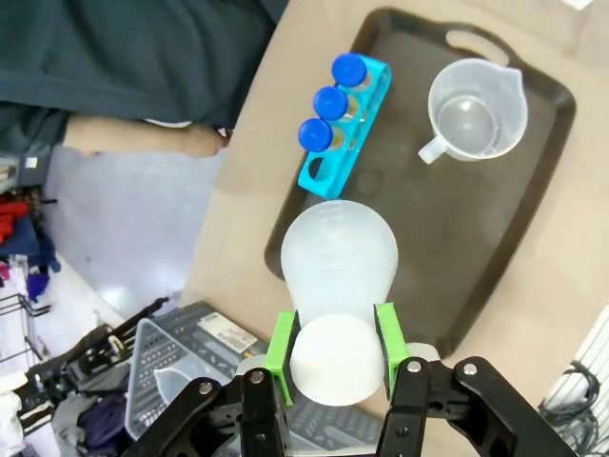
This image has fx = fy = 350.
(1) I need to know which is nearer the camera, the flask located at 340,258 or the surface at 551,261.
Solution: flask located at 340,258
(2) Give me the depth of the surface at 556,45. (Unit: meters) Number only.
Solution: 0.315
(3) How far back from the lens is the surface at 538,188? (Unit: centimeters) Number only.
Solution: 34.0
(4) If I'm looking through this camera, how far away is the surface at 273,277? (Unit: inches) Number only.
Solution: 19.9
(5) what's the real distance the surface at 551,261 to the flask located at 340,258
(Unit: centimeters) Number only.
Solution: 34.9
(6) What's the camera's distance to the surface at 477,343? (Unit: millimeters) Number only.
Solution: 414
